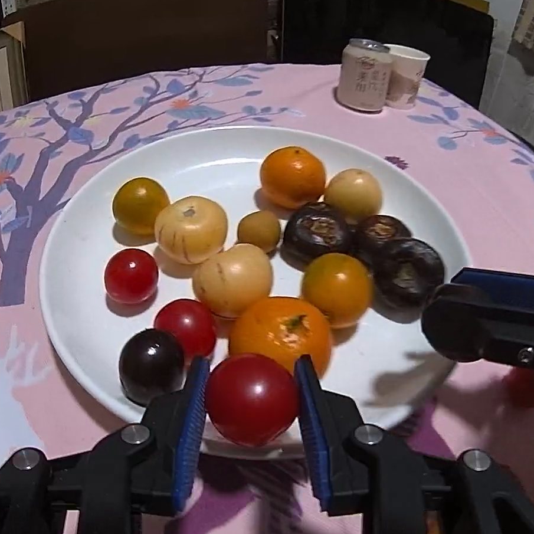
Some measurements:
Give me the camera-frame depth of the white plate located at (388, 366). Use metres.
0.175m

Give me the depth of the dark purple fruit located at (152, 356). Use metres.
0.137m

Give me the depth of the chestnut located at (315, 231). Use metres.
0.213m

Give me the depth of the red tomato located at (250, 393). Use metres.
0.106m

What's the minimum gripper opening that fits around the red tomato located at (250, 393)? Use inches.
1.2in

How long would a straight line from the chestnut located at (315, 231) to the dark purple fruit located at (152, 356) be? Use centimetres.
12.3cm

